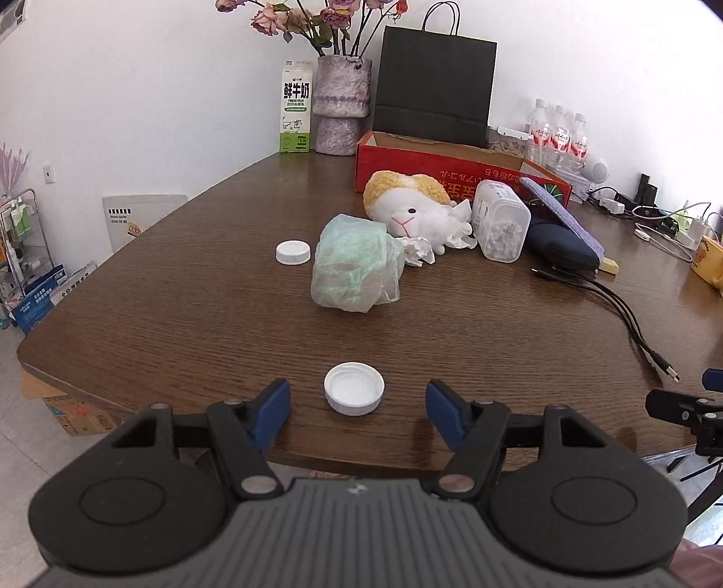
depth from camera for the brown tabletop near <180, 317>
About 211 mm from the camera.
What's the camera's distance to point <420, 313>?
About 235 mm.
So how far away from us is the black paper bag near <434, 86> in this picture?
612 mm.
Not the pixel distance, the real one: how far is the brown tabletop near <180, 317> from the red cardboard box near <452, 169>?
About 385 mm apart.
Verify: point <578, 112> has smaller depth from the camera than the crumpled plastic bag near <354, 268>.
Nope
I want the one farther from the camera, point <569, 216> or the red cardboard box near <452, 169>.
The red cardboard box near <452, 169>, by depth.
